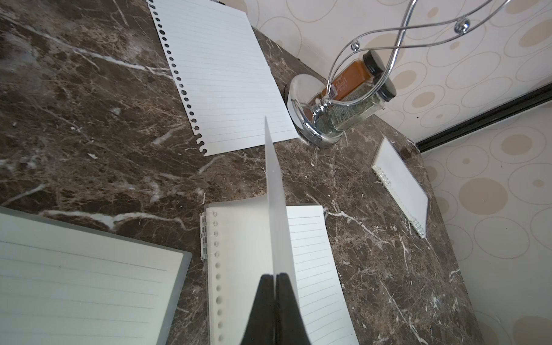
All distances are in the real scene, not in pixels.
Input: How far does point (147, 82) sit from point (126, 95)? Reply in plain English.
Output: Estimated: 3.0 centimeters.
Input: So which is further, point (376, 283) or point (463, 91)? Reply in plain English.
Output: Farther: point (463, 91)
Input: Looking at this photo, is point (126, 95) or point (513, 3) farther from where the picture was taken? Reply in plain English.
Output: Point (513, 3) is the more distant one.
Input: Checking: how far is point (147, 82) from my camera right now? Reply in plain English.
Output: About 23.0 centimeters from the camera.
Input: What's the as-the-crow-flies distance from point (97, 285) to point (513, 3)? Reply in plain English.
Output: Somewhere around 75.3 centimeters.
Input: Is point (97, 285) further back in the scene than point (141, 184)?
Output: Nope
